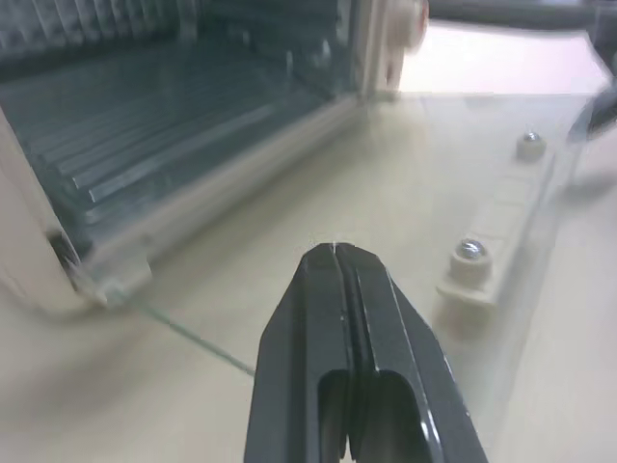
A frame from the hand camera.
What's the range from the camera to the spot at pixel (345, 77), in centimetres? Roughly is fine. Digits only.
32

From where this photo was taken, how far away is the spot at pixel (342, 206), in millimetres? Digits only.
244

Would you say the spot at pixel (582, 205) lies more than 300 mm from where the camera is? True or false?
False

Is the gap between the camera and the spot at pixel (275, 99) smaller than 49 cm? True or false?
True

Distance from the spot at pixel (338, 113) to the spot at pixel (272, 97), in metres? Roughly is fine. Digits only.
0.05

